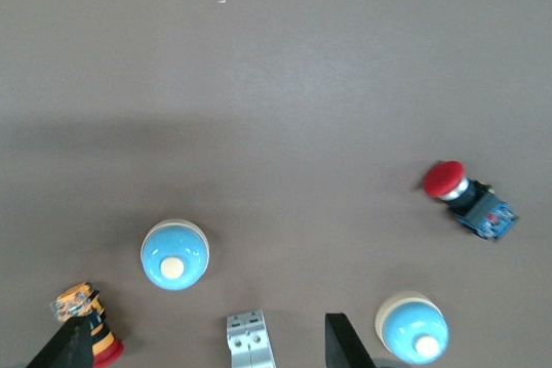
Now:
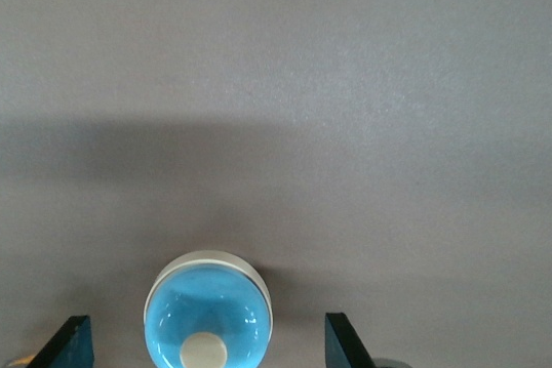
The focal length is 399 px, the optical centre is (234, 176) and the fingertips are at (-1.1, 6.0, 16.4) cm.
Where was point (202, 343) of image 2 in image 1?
[172, 262]
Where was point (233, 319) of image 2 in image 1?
[187, 251]
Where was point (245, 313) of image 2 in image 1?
[193, 248]
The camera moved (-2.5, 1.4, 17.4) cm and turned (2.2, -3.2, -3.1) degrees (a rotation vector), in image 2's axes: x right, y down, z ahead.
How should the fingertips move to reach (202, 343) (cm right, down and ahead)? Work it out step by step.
Same point in image 1: (172, 262)
Lens distortion: small
With the camera's turn undone = (172, 262) rotated by (-2.2, 3.2, 3.1) degrees = (189, 275)
Disparity in y = 275 - 343 = -68 px
Pixels from centre = 275 - 176 = 99 px
Depth = (focal length * move down - pixels from centre * move ahead) / disparity = (399 * 1.4 - 99 * 17.4) / (-68) = (558.6 - 1722.6) / (-68) = -1164 / (-68) = 17.1 cm
Right of the camera = (x - centre x) * depth / focal length = (202 - 234) * 17.1 / 399 = -1.4 cm
Down from the camera = (y - centre y) * depth / focal length = (343 - 176) * 17.1 / 399 = 7.2 cm
Offset = (right, down, depth) - fingertips = (-1.4, 7.2, 17.1) - (-1.1, 6.0, 16.4) = (-0.3, 1.2, 0.7) cm
If I closed now, would that point be between the fingertips? maybe
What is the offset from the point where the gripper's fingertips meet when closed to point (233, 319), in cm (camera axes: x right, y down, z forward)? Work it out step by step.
Same point in image 1: (187, 251)
Lens distortion: small
With the camera's turn undone = (187, 251) rotated by (-2.2, 3.2, 3.1) degrees = (205, 264)
Disparity in y = 264 - 319 = -55 px
Pixels from centre = 264 - 176 = 88 px
Depth = (focal length * move down - pixels from centre * move ahead) / disparity = (399 * 1.4 - 88 * 17.4) / (-55) = (558.6 - 1531.2) / (-55) = -972.6 / (-55) = 17.7 cm
Right of the camera = (x - centre x) * depth / focal length = (233 - 234) * 17.7 / 399 = 0.0 cm
Down from the camera = (y - centre y) * depth / focal length = (319 - 176) * 17.7 / 399 = 6.3 cm
Offset = (right, down, depth) - fingertips = (0.0, 6.3, 17.7) - (-1.1, 6.0, 16.4) = (1.1, 0.3, 1.3) cm
If I closed now, would that point be between the fingertips? maybe
